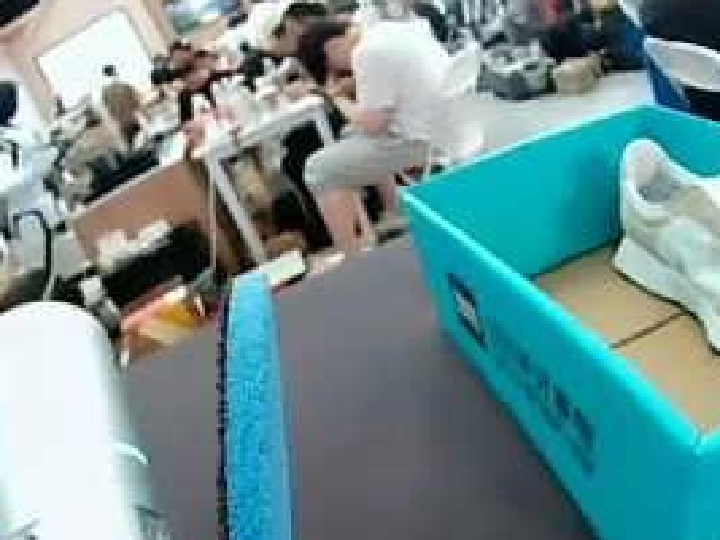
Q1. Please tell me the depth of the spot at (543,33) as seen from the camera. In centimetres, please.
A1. Approximately 441.0 cm

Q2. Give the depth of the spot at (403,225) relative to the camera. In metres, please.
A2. Approximately 2.619 m

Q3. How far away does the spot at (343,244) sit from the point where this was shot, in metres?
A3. Approximately 2.394 m

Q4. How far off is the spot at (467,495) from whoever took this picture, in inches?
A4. Approximately 14.3 in

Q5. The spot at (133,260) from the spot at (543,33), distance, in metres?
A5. Approximately 3.868 m

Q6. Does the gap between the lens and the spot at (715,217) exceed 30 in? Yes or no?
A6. No

